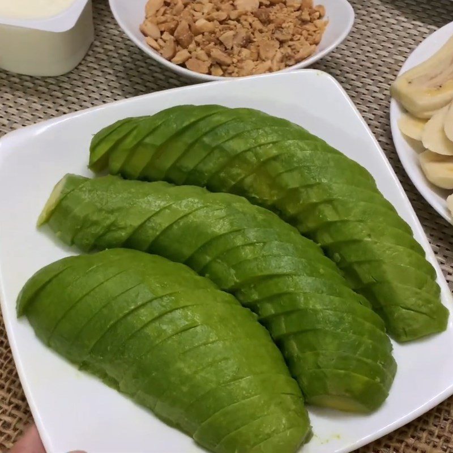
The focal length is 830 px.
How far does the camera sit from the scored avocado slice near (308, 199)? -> roughly 0.385 m
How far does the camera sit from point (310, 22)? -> roughly 0.490 m
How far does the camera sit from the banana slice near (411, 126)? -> roughly 0.446 m
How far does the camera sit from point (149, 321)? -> roughly 0.348 m
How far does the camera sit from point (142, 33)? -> roughly 0.477 m
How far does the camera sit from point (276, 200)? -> roughly 0.391 m
